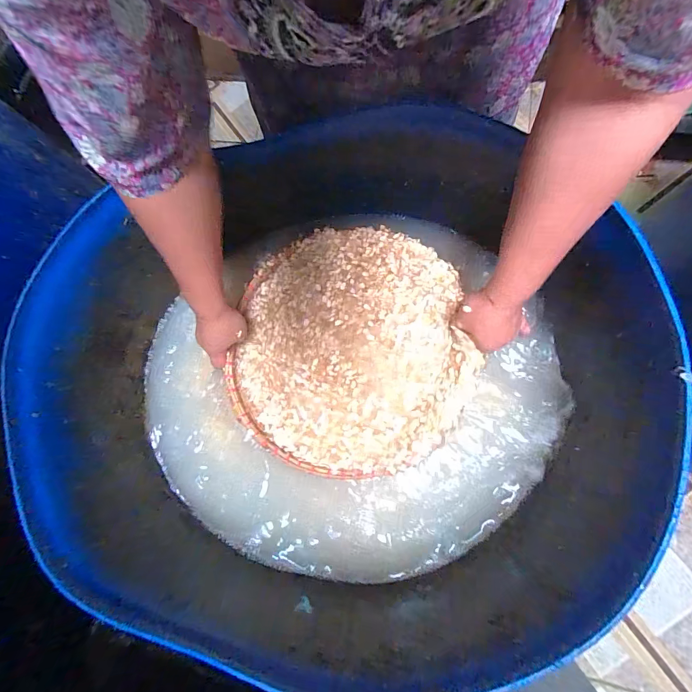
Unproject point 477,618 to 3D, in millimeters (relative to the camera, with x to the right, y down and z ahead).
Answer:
(123, 253, 334)

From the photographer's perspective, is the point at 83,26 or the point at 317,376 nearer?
the point at 83,26

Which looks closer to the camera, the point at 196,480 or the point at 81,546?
the point at 81,546

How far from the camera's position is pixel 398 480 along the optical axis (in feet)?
1.607

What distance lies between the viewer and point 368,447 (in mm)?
470

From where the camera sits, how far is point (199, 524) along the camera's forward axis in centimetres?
49.8

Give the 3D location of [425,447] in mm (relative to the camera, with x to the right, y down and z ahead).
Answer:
(101, 127, 442)

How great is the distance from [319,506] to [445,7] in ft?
1.728

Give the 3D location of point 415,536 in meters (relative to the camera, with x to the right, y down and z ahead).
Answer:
(0.094, 0.253, 0.472)

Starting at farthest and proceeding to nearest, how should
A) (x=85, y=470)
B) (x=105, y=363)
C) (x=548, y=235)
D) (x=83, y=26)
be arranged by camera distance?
(x=105, y=363) → (x=85, y=470) → (x=548, y=235) → (x=83, y=26)

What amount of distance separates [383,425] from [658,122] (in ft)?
1.271

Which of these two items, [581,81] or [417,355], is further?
[417,355]

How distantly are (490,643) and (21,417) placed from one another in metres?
0.499

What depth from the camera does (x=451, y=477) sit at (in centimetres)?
48.7

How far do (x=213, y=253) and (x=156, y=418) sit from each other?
0.994 feet

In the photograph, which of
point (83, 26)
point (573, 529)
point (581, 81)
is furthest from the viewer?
point (573, 529)

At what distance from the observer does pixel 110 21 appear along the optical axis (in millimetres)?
180

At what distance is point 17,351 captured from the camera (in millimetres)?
381

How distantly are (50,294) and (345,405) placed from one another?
387 millimetres

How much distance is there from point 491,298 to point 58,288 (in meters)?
0.509

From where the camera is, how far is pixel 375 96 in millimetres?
444

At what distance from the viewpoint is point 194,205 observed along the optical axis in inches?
13.35

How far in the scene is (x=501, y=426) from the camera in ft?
1.612
